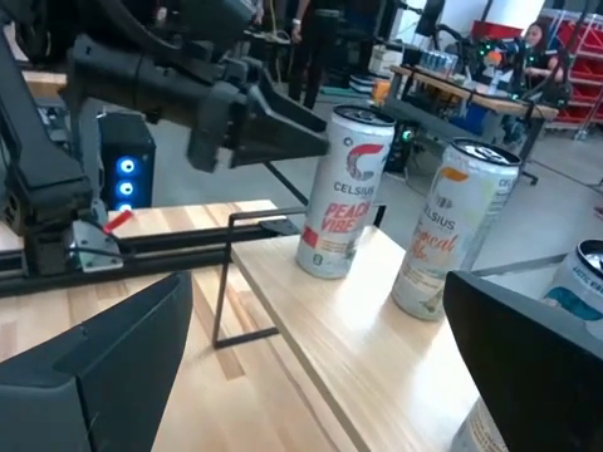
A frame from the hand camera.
- Depth-wise, the point at (x=284, y=419) or the point at (x=427, y=204): which comes first?
- the point at (x=427, y=204)
- What distance separates the shelf at (x=317, y=328) from the camera? In cm, please. Write numbers in words.
- thirty-four centimetres
- How far into the scene is the point at (x=515, y=79), counting from the camera? In cm, please. Write numbers in words.
- three hundred eight centimetres
- Quick check: how far is the shelf at (x=317, y=328) from the point at (x=427, y=204)? In cm, please. Write numbers in words.
- fourteen centimetres
- Depth to the point at (x=346, y=161), please. In cm, please. Write numbers in words.
- thirty-five centimetres
- From the viewpoint of this shot, is the point at (x=337, y=247) under 20 centimetres away? True or false?
- false
- Estimate depth: the point at (x=158, y=141). In cm, please. Write numbers in words.
- three hundred twenty-seven centimetres
- the depth at the point at (x=451, y=146)? In cm, please. Write numbers in words.
- thirty-two centimetres
